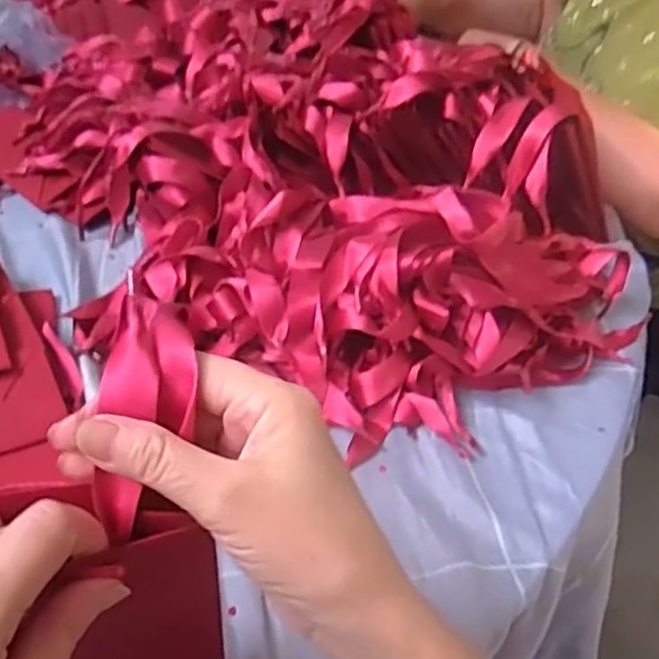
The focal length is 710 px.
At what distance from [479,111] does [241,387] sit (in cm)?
44.3

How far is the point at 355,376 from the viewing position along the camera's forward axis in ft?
1.589

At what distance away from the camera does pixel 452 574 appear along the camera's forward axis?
392mm

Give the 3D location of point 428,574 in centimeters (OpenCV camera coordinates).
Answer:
(5.7, 14.5, 39.3)

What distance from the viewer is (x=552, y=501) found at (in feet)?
1.458

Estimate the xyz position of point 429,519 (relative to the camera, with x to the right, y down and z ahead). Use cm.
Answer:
(6.1, 12.1, 42.6)

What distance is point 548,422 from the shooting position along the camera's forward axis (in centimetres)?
50.1

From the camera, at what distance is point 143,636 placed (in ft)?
1.017

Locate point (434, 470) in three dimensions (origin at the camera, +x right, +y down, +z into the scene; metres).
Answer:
(0.067, 0.095, 0.450)

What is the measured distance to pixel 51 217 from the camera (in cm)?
64.1

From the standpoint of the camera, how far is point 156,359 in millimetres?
251

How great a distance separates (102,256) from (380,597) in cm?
47.1

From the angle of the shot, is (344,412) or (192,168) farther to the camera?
(192,168)

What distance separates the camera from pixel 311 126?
1.983 feet

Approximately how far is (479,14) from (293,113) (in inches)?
20.13

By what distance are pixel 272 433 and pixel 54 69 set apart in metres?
0.657

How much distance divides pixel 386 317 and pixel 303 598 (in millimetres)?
292

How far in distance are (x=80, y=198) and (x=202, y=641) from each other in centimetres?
42.9

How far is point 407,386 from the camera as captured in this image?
19.16 inches
